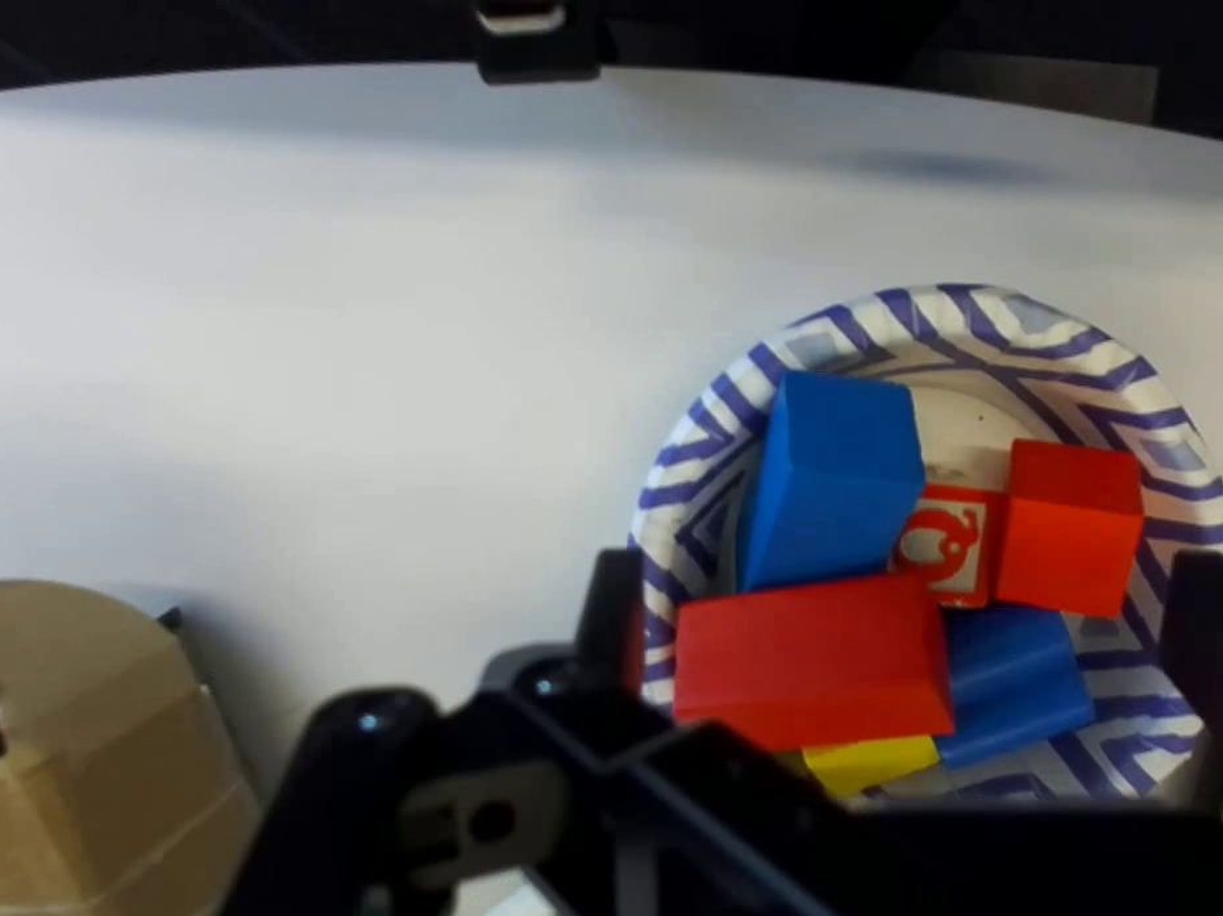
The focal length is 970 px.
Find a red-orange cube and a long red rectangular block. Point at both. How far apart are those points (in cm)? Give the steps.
Red-orange cube: pixel (1076, 495), depth: about 22.9 cm
Long red rectangular block: pixel (807, 660), depth: about 21.9 cm
Offset across the image: about 7.4 cm
Depth offset = 22.9 - 21.9 = 1.0 cm
Distance = sqrt(offset across the image^2 + depth offset^2) = sqrt(7.4^2 + 1.0^2) = 7.5 cm
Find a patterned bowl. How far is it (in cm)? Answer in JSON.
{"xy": [982, 350], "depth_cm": 23.4}
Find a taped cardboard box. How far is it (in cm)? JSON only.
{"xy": [70, 846], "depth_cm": 21.1}
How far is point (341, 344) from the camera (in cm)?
25.3
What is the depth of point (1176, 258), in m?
0.251
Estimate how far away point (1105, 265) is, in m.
0.251
